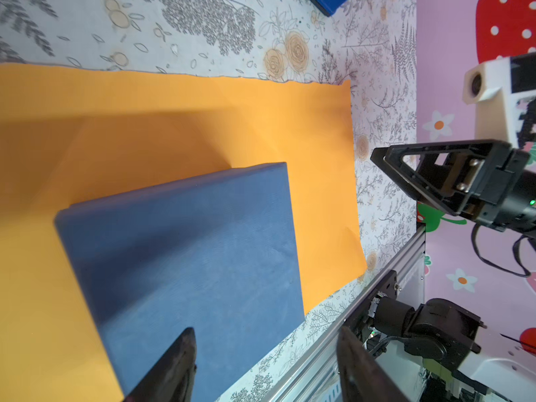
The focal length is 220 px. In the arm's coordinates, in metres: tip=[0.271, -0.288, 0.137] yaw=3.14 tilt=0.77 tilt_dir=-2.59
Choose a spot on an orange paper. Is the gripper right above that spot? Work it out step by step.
Orange paper: pixel (66, 136)
Going straight down, the gripper lands at: (208, 295)
Error right in the image ≈ -0.060 m
Error up in the image ≈ 0.091 m
Image right, in the arm's axes = (cos(yaw), sin(yaw)) = (cos(3.14), sin(3.14)) = (-1.000, 0.002)
Image up, in the arm's axes = (-sin(yaw), cos(yaw)) = (-0.002, -1.000)
Move = error right × image right + error up × image up = -0.060 × (-1.000, 0.002) + 0.091 × (-0.002, -1.000) = (0.060, -0.091) m
Target = tip + move = (0.271, -0.288) + (0.060, -0.091) = (0.331, -0.379) m
Distance to move = √(0.060² + (-0.091)²) = 0.109 m
Lined up (within 0.02 m)? 0.109 ≥ 0.02, so no
